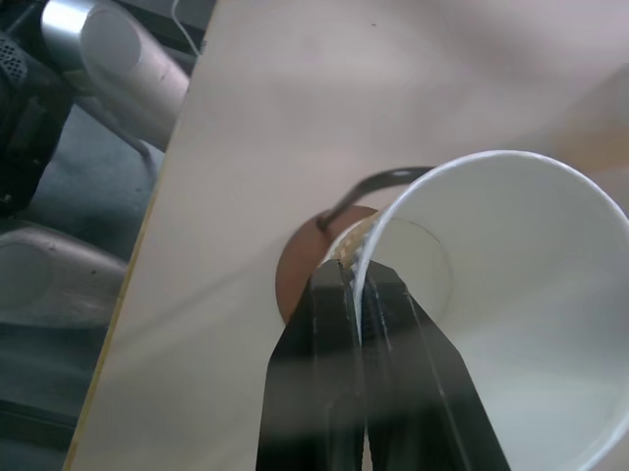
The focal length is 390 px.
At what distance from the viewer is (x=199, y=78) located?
0.264 metres

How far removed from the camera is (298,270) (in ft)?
0.857

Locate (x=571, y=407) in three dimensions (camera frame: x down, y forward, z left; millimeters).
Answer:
(42, 93, -63)

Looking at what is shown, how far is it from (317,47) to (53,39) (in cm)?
25.5

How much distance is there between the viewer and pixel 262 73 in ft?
0.891

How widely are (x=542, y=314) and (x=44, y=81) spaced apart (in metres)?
0.424

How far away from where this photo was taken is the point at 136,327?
0.242 meters

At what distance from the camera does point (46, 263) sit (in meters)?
0.348

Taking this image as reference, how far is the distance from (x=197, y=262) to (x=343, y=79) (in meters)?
0.166

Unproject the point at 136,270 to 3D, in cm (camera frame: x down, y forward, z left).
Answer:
(2.3, 24.5, 11.0)

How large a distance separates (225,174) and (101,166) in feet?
2.591

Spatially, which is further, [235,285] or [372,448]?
[235,285]

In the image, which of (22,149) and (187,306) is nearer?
(187,306)

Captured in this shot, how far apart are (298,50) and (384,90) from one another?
0.069 metres

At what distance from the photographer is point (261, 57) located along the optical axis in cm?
27.2

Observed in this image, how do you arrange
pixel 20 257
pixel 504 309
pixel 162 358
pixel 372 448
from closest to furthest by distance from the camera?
pixel 372 448
pixel 504 309
pixel 162 358
pixel 20 257

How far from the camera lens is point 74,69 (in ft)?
1.202

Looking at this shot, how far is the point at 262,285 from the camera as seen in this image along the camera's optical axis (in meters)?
0.258

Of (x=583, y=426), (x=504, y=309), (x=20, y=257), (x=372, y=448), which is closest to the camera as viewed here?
(x=372, y=448)

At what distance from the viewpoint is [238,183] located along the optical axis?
26.2cm

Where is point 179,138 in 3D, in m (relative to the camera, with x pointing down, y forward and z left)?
(-0.064, 0.259, 0.087)

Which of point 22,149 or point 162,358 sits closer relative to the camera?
point 162,358

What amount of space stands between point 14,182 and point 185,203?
0.198 meters
